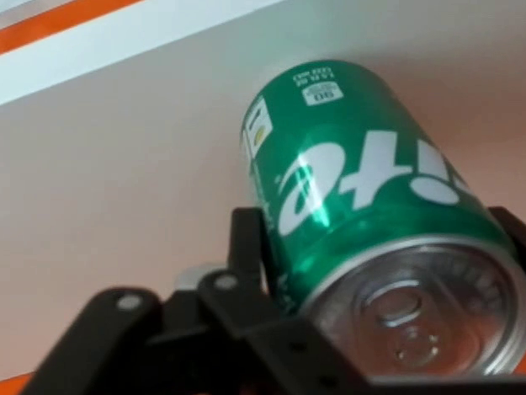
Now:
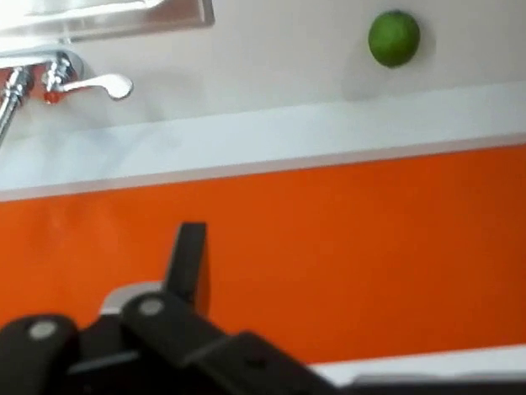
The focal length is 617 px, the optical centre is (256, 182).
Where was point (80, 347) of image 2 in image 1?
on the gripper
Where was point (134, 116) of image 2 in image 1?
out of view
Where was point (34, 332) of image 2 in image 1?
on the gripper
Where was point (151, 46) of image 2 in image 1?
out of view
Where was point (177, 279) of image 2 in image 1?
on the gripper
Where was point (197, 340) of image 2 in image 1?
on the gripper
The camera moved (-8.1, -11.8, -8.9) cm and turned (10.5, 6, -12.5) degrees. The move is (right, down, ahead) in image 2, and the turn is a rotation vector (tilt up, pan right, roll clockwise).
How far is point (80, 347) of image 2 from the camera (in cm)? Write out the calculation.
Same point in image 1: it moves with the camera, so can't triangulate
Estimated depth: about 11.1 cm
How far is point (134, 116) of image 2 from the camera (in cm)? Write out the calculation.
Same point in image 1: out of view, so can't triangulate
Estimated depth: about 79.0 cm
